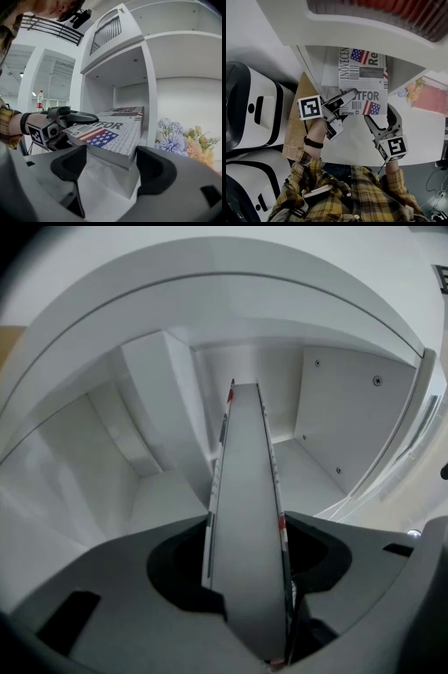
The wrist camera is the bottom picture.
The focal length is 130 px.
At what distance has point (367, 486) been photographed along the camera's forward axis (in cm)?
15.7

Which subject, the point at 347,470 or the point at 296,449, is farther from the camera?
the point at 296,449

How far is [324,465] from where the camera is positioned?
10.02 inches

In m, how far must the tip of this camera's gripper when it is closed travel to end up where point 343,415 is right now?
0.225

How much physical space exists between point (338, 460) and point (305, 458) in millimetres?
94

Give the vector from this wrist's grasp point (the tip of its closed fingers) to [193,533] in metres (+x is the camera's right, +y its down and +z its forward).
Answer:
(-0.044, -0.008, -0.043)

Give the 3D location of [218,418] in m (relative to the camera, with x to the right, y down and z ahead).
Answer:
(-0.014, -0.075, 0.307)

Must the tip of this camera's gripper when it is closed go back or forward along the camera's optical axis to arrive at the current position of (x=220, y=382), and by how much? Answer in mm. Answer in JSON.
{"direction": "forward", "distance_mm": 155}

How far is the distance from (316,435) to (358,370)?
173 millimetres

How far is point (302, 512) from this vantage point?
205 mm

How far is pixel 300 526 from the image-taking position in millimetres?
58

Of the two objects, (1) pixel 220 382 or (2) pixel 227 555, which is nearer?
(2) pixel 227 555

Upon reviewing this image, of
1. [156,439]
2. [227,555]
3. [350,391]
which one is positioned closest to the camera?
[227,555]

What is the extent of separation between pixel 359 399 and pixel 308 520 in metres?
0.210

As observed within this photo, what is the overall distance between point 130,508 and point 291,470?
1.313ft

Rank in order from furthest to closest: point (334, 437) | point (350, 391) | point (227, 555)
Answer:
point (334, 437), point (350, 391), point (227, 555)

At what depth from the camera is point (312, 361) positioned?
7.92 inches

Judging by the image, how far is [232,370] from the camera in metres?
0.249

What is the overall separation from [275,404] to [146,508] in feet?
1.335

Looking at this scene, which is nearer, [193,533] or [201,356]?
[193,533]

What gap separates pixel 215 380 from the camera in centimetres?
25.7

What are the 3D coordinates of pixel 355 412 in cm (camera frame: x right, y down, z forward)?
(20.8, -6.2, 14.7)

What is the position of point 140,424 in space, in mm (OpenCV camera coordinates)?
(-190, -57, 280)

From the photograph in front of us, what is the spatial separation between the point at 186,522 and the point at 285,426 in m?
0.361

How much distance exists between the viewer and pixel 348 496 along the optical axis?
0.194 metres

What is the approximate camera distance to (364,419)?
0.432 ft

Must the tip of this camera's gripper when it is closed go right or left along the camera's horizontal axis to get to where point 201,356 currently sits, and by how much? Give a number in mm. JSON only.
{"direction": "left", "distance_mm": 75}
